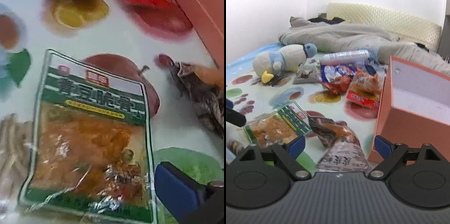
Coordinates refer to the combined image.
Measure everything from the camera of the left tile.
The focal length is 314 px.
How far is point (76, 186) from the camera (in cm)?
21.7
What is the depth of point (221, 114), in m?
0.25
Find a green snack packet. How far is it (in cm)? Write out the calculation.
Position in the image: (91, 135)
Edge pixels: (33, 127), (151, 148)
Span in the image = √((151 - 33)² + (148 - 127)²) = 120 px
Physical span ≈ 9.8 cm
Distance = focal length × physical span / span in the image = 314 × 9.8 / 120 = 25.6 cm
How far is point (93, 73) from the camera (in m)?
0.29
